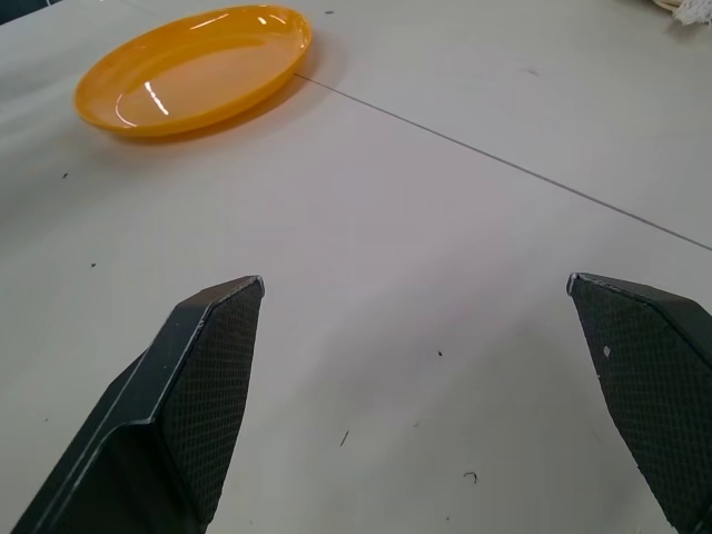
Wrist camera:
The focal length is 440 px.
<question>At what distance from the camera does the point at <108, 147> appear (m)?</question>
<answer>0.326</answer>
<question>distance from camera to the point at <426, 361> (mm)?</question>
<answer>162</answer>
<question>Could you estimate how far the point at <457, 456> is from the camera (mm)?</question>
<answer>138</answer>
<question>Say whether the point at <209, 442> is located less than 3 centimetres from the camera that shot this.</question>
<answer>no</answer>
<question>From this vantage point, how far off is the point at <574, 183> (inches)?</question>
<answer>8.7</answer>
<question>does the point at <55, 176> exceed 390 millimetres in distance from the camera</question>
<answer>no</answer>
